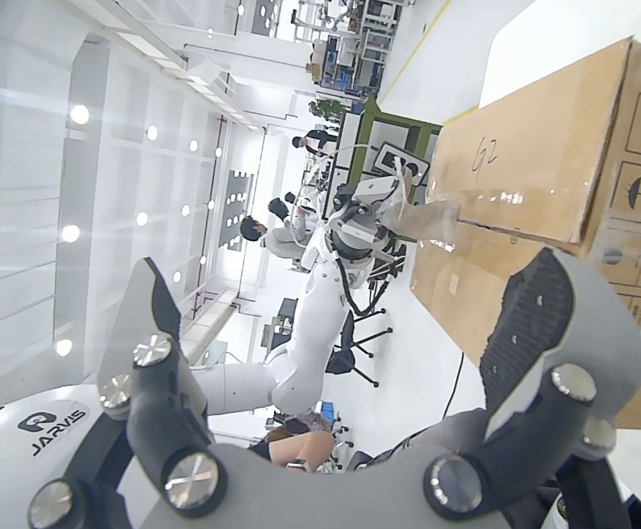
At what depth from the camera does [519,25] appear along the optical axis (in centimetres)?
59.7

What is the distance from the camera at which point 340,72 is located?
5.52 meters

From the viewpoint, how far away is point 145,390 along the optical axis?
7.6 centimetres

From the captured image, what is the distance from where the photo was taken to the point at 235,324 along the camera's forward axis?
6649mm

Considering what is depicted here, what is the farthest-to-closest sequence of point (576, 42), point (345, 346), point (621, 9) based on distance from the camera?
1. point (345, 346)
2. point (576, 42)
3. point (621, 9)

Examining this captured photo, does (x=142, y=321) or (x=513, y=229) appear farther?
(x=513, y=229)

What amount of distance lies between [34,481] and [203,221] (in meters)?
7.21

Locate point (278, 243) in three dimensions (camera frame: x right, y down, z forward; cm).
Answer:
(-39.6, -18.1, 312.8)

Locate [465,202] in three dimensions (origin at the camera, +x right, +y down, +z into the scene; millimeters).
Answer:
(153, -65, 361)

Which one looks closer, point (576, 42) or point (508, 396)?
point (508, 396)

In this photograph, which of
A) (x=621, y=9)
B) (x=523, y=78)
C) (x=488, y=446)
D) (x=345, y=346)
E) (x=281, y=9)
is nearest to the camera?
(x=488, y=446)

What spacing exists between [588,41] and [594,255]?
0.42 metres

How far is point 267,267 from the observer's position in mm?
6703

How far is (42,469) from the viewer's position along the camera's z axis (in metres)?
0.34

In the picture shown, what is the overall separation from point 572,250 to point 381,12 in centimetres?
597.9

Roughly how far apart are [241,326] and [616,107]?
6785mm

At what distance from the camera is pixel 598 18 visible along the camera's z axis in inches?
15.57

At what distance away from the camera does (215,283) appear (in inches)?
275.29

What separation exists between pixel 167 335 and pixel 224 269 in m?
7.11

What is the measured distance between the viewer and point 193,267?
700.0cm

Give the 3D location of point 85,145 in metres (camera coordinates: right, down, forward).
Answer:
(-3.153, -1.571, 4.600)

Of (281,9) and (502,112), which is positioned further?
(281,9)

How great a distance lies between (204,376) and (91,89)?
17.689 ft
